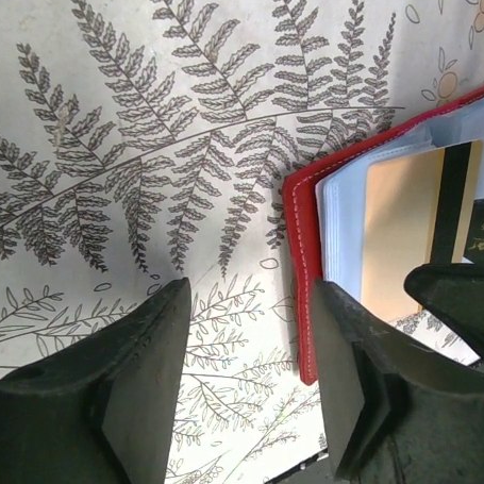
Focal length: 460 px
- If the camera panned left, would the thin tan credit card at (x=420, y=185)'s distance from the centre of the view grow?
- Yes
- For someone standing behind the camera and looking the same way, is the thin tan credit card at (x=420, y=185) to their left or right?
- Right
